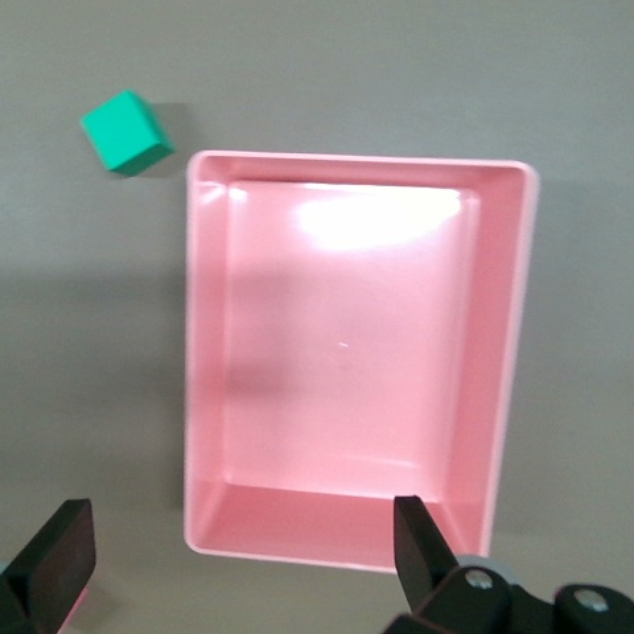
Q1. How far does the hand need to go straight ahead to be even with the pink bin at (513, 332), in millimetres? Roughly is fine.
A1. 209 millimetres

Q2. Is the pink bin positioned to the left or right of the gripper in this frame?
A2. right

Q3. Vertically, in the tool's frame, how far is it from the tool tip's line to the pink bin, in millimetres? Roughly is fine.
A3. up 26 millimetres

